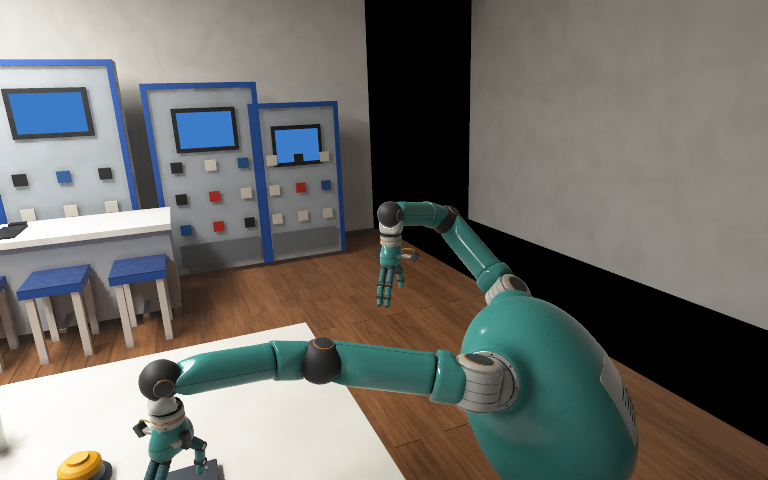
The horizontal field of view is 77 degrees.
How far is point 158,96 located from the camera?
14.069ft

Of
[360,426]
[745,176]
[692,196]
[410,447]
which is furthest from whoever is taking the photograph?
[692,196]

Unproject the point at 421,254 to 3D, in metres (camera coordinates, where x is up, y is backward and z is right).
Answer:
(-0.159, -5.291, 0.412)

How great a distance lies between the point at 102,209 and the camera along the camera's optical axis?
4331 millimetres

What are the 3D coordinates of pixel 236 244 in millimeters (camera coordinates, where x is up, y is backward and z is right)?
(-45, -4858, -1486)

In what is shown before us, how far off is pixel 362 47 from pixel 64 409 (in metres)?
4.98

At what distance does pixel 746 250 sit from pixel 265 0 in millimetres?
4870

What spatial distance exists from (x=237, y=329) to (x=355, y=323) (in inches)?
35.40

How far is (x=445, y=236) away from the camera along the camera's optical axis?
5.076 ft

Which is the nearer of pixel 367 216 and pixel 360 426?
pixel 360 426

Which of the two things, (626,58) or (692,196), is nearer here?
(692,196)

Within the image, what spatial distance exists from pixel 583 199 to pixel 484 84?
2086 mm

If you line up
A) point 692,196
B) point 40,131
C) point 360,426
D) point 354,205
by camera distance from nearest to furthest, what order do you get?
point 360,426
point 692,196
point 40,131
point 354,205

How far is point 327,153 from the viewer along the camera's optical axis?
5.00 meters

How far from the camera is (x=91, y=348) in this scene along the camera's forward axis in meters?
3.36

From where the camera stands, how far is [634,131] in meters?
4.13

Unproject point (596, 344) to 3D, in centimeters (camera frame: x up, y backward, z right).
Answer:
(-25.0, -115.3, 50.8)

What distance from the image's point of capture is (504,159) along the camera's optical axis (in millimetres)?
5830

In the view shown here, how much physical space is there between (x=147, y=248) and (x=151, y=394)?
3.23 metres

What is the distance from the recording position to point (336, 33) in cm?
539.0

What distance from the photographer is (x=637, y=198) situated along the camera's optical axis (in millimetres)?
4200

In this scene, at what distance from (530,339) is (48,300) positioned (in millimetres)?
3682
